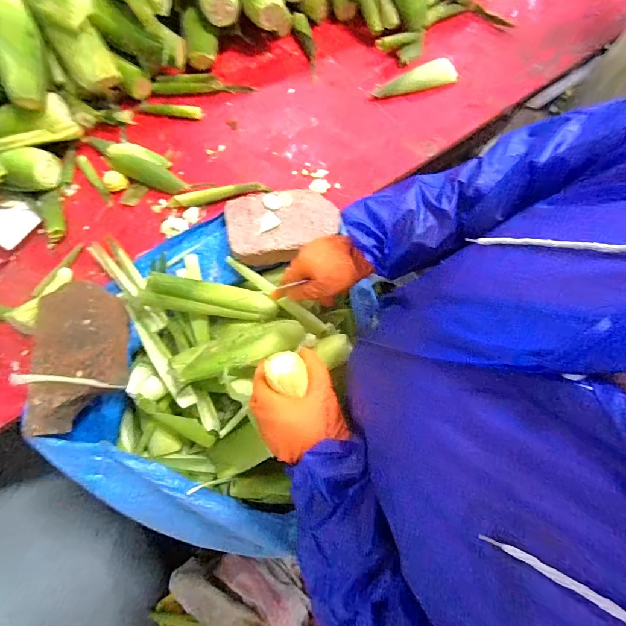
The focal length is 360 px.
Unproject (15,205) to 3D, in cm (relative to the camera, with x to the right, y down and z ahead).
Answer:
(-50.4, -18.5, 63.3)

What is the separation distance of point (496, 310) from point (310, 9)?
85.2 cm

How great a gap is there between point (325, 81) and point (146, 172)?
16.29 inches

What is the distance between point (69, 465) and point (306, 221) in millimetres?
481

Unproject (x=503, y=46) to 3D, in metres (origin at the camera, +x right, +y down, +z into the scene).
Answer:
(0.424, -0.591, 0.749)

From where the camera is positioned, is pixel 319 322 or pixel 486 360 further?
pixel 319 322

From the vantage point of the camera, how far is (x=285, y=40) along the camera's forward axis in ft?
2.448

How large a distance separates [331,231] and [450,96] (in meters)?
0.431

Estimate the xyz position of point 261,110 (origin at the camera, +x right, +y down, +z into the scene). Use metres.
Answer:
(-0.100, -0.405, 0.708)

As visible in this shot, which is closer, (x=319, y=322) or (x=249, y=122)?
(x=319, y=322)

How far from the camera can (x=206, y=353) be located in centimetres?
52.2

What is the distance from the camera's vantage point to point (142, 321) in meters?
0.557

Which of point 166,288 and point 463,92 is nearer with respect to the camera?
point 166,288

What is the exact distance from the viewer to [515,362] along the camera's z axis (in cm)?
18.9

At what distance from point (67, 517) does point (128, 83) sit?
3.258 feet

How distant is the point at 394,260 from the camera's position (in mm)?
389

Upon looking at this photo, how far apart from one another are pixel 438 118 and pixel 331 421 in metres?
0.642

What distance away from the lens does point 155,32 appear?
64.1 centimetres

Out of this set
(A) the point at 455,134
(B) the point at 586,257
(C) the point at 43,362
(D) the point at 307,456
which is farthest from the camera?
(A) the point at 455,134

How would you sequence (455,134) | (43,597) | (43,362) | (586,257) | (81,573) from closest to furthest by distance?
(586,257) < (43,362) < (455,134) < (43,597) < (81,573)

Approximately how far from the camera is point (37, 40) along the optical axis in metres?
0.580

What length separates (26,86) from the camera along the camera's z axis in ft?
1.895

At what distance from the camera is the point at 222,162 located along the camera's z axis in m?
0.676
